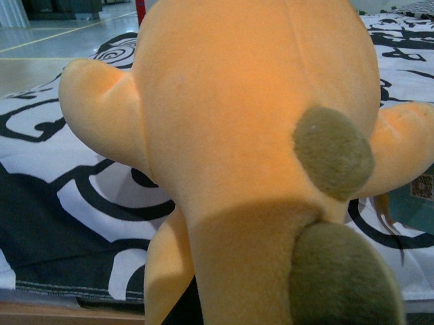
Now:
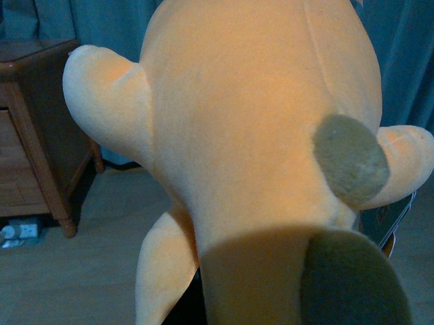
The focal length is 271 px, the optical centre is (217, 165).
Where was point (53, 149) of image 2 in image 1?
hidden
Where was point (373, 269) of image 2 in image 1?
on the gripper
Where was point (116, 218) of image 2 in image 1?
hidden
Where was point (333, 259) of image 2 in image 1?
on the gripper
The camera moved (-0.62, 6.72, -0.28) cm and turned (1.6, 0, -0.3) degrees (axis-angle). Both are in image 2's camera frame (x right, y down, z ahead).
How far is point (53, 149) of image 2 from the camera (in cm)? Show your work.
Match in image 1: hidden, so can't triangulate
Estimated depth ≈ 67.2 cm
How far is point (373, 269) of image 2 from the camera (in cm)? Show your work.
Match in image 1: it moves with the camera, so can't triangulate
Estimated depth ≈ 5.6 cm
